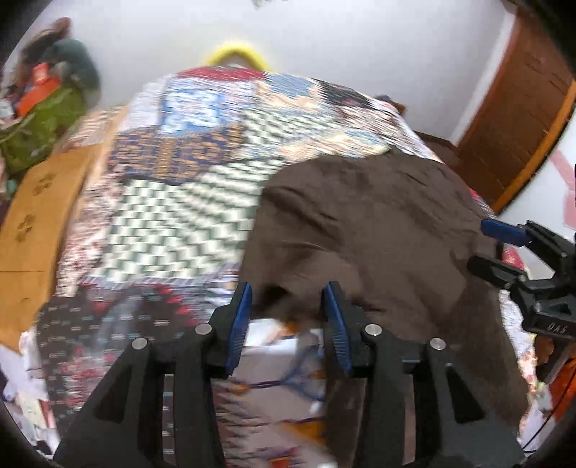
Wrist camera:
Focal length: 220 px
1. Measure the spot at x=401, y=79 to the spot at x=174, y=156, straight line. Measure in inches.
about 65.1 inches
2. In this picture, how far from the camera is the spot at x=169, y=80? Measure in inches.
about 15.7 inches
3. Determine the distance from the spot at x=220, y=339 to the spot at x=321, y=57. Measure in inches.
about 57.8 inches
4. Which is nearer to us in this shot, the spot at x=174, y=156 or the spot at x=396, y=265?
the spot at x=396, y=265
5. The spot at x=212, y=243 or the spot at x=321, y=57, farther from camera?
the spot at x=321, y=57
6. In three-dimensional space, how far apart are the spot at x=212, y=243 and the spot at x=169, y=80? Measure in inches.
about 19.1 inches
